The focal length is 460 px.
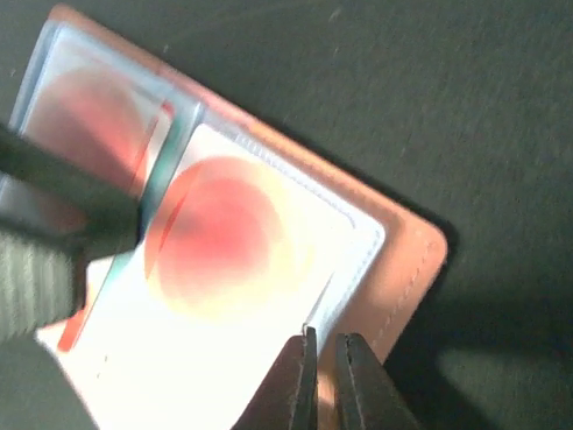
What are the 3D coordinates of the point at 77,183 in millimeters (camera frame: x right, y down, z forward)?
(-58, -9, 130)

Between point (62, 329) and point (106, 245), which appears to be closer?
point (106, 245)

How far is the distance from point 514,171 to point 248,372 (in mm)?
75

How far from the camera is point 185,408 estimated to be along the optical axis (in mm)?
121

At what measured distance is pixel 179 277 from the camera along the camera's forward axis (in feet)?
0.406

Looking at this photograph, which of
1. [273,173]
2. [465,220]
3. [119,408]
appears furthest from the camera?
[119,408]

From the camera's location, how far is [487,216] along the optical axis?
3.53 inches

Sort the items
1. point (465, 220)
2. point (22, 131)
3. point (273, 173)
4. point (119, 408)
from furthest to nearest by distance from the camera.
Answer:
point (22, 131) → point (119, 408) → point (273, 173) → point (465, 220)

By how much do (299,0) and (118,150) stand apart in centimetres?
7.2

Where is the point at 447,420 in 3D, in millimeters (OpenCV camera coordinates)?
(33, 42, 92)

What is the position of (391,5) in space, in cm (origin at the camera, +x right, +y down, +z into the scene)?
(2.4, -4.9, 10.2)

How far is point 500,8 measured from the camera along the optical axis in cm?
8.9

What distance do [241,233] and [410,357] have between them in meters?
0.049

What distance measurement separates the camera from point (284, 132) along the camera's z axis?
0.383 ft

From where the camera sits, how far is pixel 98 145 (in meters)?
0.150

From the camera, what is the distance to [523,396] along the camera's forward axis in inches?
3.35

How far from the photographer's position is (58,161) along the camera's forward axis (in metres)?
0.129

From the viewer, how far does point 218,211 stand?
0.389 feet

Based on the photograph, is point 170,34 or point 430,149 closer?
point 430,149

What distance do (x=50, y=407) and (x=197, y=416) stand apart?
0.077m

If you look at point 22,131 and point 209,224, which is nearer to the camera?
point 209,224

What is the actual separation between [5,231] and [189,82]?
0.224ft
